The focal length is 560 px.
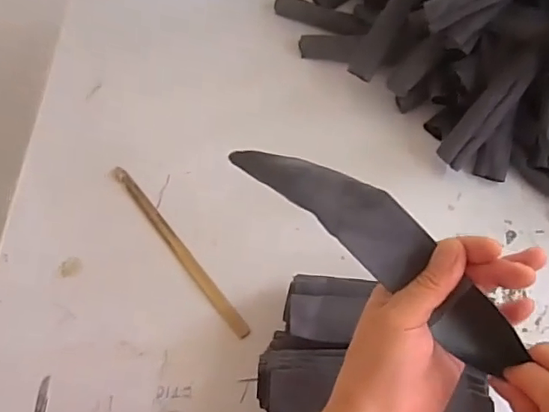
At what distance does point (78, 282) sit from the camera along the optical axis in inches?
24.88

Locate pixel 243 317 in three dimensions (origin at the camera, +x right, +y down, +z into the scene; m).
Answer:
(-0.032, 0.116, 0.583)

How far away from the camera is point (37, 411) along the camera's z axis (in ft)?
1.83

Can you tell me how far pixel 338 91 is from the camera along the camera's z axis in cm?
70.6

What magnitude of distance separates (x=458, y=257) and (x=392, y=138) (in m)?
0.37

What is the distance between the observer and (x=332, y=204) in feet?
1.16

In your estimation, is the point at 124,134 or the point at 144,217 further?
the point at 124,134

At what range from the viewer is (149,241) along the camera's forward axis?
25.45 inches

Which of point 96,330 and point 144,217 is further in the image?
point 144,217

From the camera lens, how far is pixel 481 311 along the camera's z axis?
1.056 feet

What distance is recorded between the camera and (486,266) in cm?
31.6

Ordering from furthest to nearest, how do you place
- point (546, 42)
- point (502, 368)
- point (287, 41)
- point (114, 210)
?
point (287, 41), point (114, 210), point (546, 42), point (502, 368)

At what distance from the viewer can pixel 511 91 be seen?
604 mm

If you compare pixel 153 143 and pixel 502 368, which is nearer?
pixel 502 368

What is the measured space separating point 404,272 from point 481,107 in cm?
34.5

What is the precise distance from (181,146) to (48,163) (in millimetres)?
160

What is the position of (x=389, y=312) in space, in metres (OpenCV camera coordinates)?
(0.067, 0.063, 0.321)

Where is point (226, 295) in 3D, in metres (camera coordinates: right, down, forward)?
(-0.051, 0.096, 0.597)

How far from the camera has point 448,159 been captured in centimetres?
63.1

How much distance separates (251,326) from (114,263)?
17.8 cm

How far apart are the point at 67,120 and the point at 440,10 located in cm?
47.4

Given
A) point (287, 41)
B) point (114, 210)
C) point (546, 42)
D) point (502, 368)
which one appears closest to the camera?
point (502, 368)

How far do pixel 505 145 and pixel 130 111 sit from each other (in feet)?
1.55
